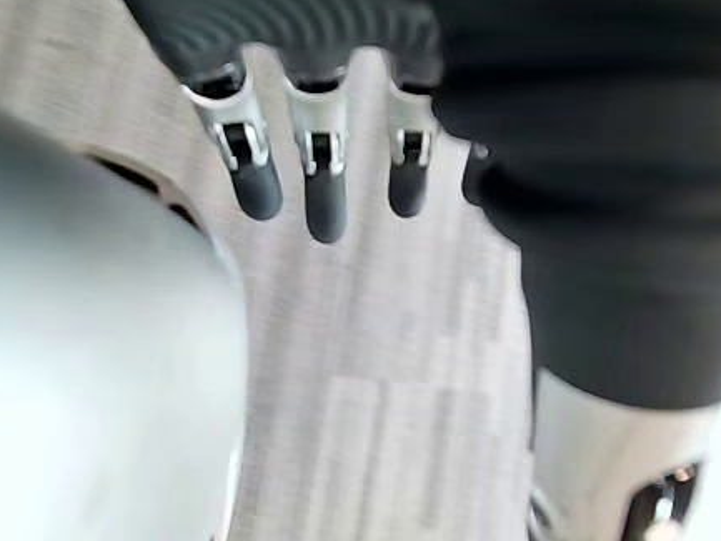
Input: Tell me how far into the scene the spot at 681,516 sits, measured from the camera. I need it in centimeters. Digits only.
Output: 6.7
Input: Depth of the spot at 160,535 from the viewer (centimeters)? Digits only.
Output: 12.1
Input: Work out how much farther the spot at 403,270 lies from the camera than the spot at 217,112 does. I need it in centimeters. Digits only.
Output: 63.7
